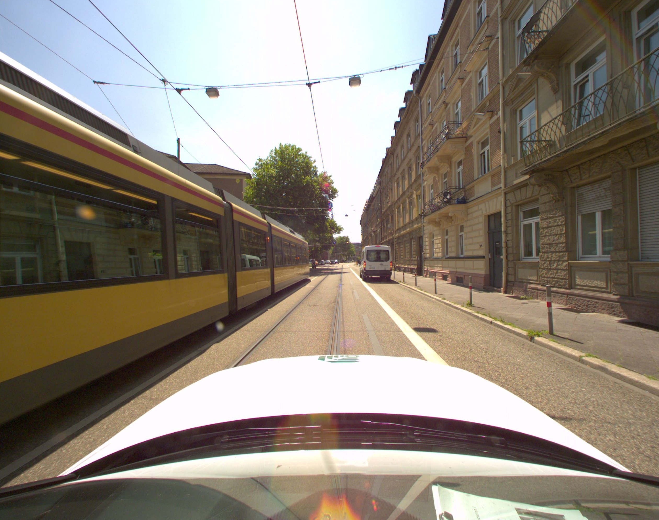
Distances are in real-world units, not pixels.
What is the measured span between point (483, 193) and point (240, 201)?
10454 mm

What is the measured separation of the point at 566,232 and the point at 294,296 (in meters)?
9.49

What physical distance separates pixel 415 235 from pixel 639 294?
56.5 ft

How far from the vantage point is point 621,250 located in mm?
5746

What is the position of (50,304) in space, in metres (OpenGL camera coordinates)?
(-2.53, -0.40, -2.38)

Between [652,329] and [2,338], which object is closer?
[2,338]

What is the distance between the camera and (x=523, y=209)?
9.22 meters

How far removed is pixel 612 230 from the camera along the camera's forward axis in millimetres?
5909

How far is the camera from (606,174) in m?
6.08

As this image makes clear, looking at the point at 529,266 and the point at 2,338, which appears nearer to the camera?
the point at 2,338

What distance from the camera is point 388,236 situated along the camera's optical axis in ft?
119

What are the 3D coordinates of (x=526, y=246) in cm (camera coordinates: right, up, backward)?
(750, 51, -949)

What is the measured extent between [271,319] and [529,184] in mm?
8535

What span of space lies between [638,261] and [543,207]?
298 centimetres

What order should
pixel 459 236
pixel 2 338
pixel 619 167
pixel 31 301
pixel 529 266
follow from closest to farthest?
pixel 2 338 < pixel 31 301 < pixel 619 167 < pixel 529 266 < pixel 459 236

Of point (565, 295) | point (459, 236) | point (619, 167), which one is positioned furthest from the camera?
point (459, 236)

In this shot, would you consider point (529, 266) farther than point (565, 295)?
Yes

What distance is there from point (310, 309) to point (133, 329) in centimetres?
516

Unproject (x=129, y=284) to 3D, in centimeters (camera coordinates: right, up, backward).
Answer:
(-249, -30, -324)

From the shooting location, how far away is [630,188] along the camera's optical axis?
5.65 metres

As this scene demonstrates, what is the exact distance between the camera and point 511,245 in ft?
31.5

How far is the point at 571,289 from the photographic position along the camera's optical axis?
279 inches

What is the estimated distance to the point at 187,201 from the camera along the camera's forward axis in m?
4.55
